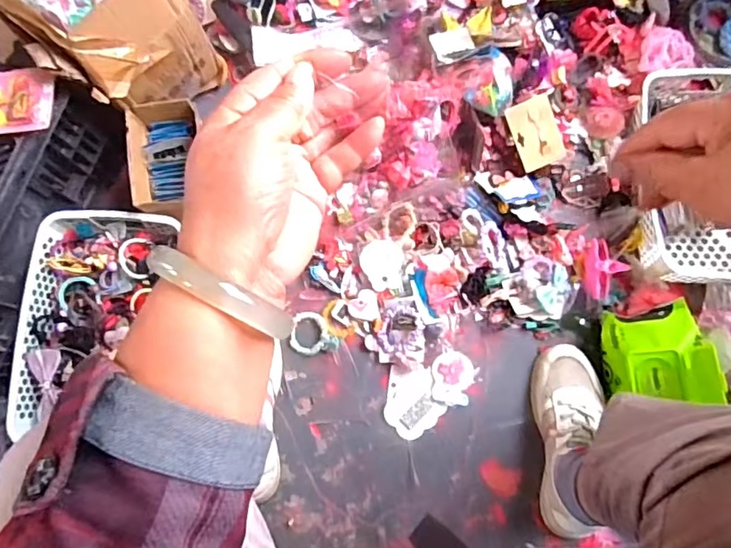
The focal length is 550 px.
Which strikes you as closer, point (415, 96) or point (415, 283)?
point (415, 96)

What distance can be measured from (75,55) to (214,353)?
523mm

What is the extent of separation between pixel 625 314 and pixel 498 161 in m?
0.286

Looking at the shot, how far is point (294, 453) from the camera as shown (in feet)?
2.504

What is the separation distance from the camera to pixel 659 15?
0.850 meters

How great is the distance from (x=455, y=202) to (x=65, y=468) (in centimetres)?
67.0

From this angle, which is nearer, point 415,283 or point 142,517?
point 142,517

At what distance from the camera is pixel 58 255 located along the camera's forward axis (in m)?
0.742

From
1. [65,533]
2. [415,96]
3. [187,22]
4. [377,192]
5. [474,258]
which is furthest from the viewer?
[474,258]

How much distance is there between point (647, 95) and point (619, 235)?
202mm

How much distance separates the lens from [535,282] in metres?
0.797

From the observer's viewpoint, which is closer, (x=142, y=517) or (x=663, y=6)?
(x=142, y=517)

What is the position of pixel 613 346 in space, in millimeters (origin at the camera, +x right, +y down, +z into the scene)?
(329, 96, 732)

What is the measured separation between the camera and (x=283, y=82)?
0.281m

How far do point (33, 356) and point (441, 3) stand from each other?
2.460 ft

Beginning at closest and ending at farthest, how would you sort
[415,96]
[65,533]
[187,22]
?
[65,533]
[415,96]
[187,22]

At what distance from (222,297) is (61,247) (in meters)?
0.613

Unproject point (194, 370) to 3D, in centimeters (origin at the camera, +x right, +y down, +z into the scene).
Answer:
(-7.4, 4.2, 24.0)

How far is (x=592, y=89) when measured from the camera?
0.860m

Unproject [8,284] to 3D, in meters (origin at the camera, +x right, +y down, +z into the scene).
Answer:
(-0.458, 0.014, 0.707)

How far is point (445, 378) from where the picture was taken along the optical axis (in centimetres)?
76.6

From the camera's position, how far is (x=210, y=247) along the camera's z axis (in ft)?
0.797

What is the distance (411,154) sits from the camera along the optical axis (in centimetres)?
32.9
